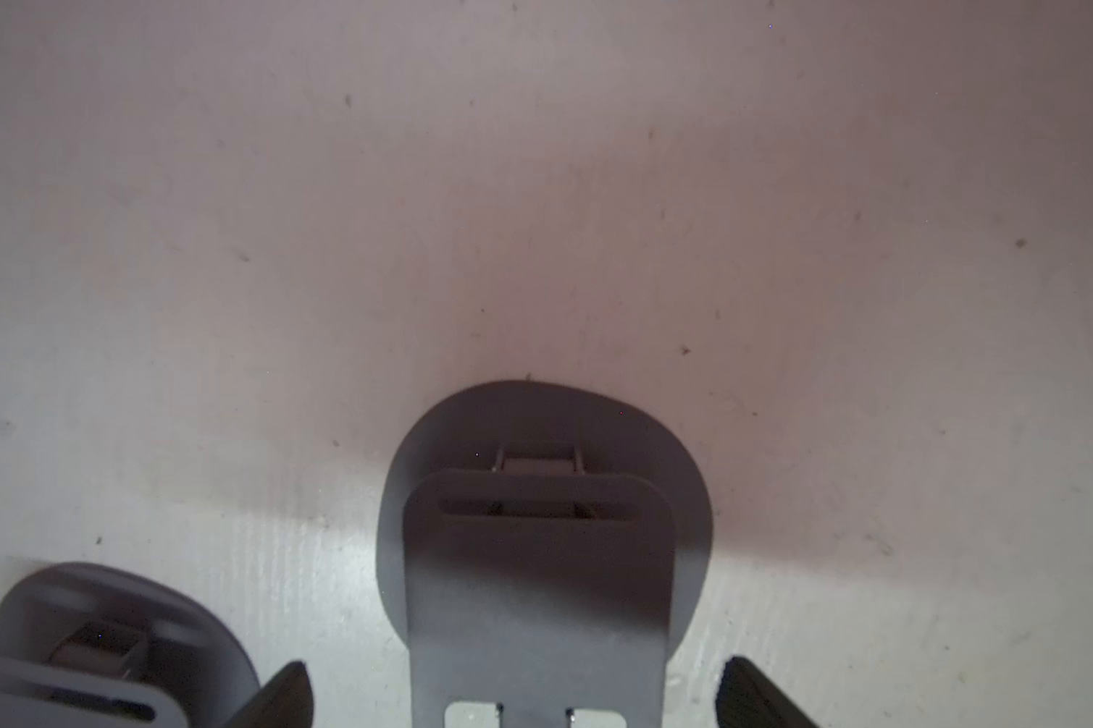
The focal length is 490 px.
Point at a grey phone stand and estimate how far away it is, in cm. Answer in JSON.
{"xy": [561, 632], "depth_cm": 9.0}
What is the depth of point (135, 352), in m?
0.122
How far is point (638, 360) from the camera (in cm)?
11.6
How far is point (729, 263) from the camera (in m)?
0.110
